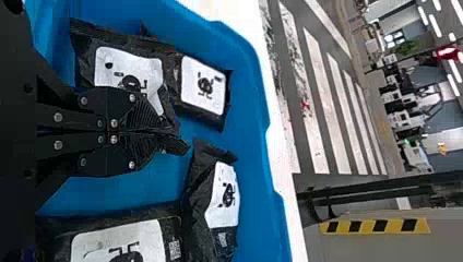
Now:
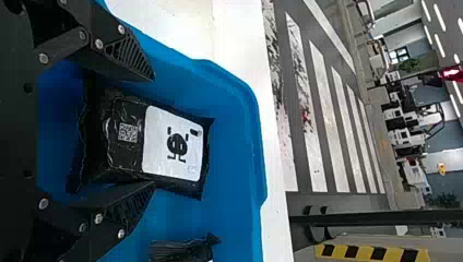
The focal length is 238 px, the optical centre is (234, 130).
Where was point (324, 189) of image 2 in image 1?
[326, 171]
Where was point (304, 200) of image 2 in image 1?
[306, 181]
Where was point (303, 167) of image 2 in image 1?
[304, 150]
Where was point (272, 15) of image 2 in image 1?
[265, 4]
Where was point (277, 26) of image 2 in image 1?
[271, 15]
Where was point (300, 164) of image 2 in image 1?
[301, 148]
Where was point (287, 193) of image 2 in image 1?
[290, 175]
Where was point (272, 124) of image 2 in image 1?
[271, 88]
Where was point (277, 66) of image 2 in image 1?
[274, 53]
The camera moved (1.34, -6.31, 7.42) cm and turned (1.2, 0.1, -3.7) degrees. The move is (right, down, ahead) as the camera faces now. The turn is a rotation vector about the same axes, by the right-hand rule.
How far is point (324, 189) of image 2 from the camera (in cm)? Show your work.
In image 1: (326, 171)
Lens distortion: small
Without the rotation = (326, 171) rotated by (-1.2, -0.1, 3.7) degrees = (323, 182)
Shift in y = 182 − 189 = -7 px, too small to triangulate
Depth ≈ 254.8 cm
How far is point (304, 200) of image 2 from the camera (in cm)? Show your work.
In image 1: (306, 181)
Lens distortion: small
Without the rotation = (306, 181) rotated by (-1.2, -0.1, 3.7) degrees = (302, 191)
Shift in y = 191 − 200 = -9 px, too small to triangulate
Depth ≈ 211.4 cm
